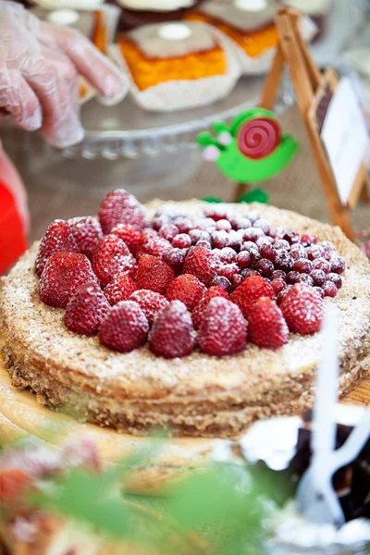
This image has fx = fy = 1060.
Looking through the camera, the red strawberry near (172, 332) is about 52.0 cm away.
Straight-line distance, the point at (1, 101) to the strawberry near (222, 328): 23.5 cm.
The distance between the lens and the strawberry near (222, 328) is 52.3 cm.
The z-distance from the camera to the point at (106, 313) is 54.3 cm.
